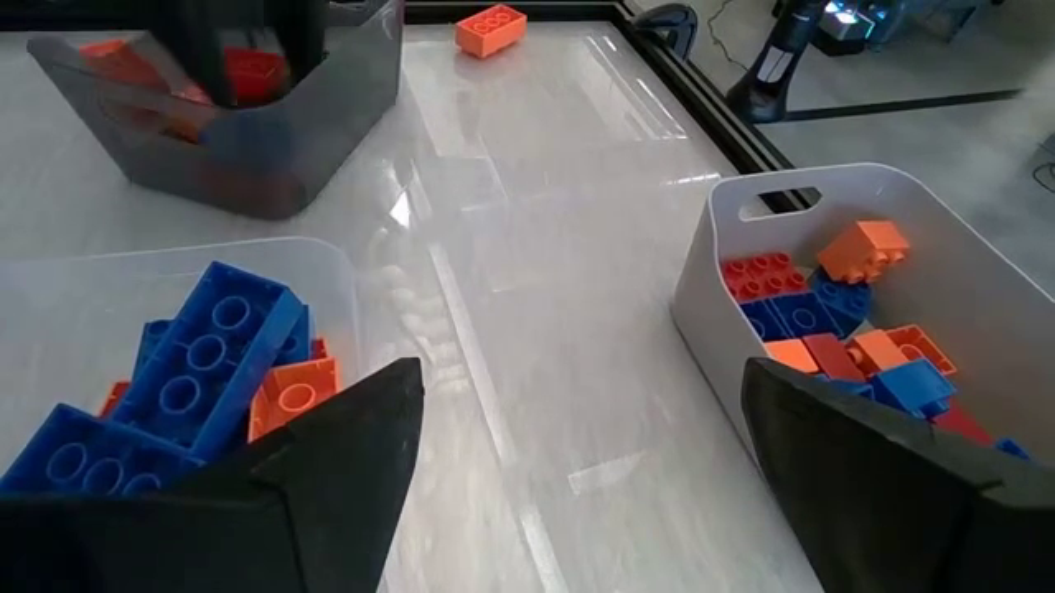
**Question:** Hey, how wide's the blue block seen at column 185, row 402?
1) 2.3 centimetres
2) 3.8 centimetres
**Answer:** 2

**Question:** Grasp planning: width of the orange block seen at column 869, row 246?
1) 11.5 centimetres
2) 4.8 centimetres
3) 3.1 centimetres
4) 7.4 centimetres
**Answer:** 3

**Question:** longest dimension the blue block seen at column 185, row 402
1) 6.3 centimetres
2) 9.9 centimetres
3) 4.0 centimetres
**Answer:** 1

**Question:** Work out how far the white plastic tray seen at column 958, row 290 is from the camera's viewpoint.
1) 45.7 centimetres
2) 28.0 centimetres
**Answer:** 2

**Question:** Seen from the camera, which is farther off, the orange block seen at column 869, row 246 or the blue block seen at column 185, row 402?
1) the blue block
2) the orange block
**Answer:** 2

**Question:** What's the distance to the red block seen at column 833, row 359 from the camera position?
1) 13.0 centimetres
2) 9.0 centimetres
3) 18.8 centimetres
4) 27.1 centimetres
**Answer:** 4

